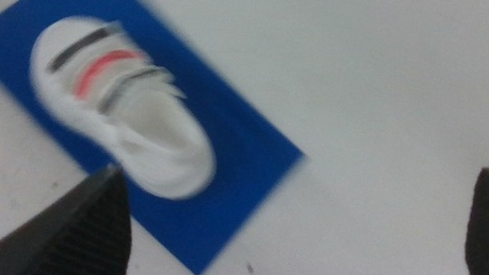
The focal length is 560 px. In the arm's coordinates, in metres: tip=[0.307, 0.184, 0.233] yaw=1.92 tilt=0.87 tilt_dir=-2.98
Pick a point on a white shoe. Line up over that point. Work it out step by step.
White shoe: at (109, 94)
Spot straight below the gripper: below the picture
Error right in the picture ≈ -0.059 m
Error up in the picture ≈ 0.104 m
Picture right, in the arm's axes = (cos(yaw), sin(yaw)) = (cos(1.92), sin(1.92)) = (-0.342, 0.940)
Picture up, in the arm's axes = (-sin(yaw), cos(yaw)) = (-0.940, -0.342)
Move = error right × picture right + error up × picture up = -0.059 × (-0.342, 0.940) + 0.104 × (-0.940, -0.342) = (-0.078, -0.091) m
Goal = tip + move = (0.307, 0.184) + (-0.078, -0.091) = (0.229, 0.093) m
Distance to move = √((-0.078)² + (-0.091)²) = 0.120 m
Lined up to begin with (within 0.02 m)? 0.120 ≥ 0.02, so no
